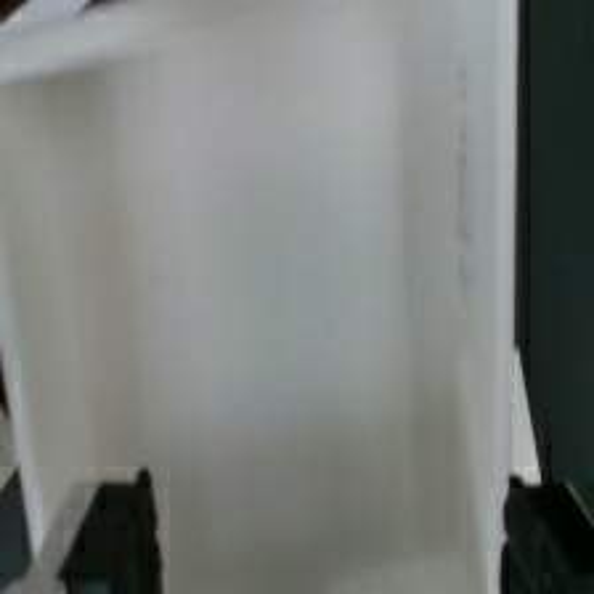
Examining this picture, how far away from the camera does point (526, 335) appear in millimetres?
227

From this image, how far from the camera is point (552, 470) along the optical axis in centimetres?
24.2

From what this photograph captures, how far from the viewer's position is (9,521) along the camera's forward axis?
23.1 centimetres

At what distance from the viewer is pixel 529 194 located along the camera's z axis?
21.8 cm

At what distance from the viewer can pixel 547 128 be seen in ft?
0.703

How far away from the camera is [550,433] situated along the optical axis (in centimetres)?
23.9

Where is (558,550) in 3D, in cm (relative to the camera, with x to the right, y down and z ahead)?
(4.4, 2.5, 7.2)

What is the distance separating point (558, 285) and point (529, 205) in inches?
1.20

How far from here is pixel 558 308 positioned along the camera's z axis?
0.227m

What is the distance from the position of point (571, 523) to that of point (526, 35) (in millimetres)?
176

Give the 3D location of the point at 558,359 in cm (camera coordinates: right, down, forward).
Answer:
(14.1, 2.1, 23.1)

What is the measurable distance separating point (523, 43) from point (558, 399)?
11.1cm

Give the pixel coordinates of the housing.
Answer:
(266, 266)

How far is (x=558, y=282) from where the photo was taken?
225 mm
